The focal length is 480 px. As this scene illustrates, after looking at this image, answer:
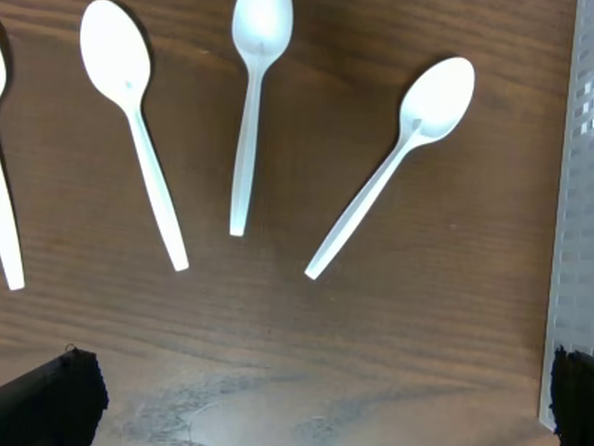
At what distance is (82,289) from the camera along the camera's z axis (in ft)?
0.95

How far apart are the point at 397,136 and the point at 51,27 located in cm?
22.8

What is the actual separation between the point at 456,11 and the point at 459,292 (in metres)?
0.19

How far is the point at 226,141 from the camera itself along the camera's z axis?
0.30m

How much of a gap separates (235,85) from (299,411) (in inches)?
8.00

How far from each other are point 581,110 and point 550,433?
0.671 ft

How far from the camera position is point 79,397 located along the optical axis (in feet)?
0.30

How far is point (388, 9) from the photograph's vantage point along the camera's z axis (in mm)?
318

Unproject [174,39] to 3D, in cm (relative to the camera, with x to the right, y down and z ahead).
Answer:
(-7.8, -11.7, 30.8)

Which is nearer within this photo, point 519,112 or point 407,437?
point 407,437

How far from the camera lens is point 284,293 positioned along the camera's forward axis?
295mm

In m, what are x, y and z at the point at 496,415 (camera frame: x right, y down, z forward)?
(0.123, 0.119, 0.294)

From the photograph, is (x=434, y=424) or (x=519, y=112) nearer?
(x=434, y=424)

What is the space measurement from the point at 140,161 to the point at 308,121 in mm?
106

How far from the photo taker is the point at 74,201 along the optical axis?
0.963ft

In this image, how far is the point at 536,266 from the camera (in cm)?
30.5

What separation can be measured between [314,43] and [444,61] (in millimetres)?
85

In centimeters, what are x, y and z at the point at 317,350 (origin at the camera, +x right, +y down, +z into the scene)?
(1.2, 7.6, 29.2)

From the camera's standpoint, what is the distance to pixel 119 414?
0.930 ft

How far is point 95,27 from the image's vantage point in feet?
0.97
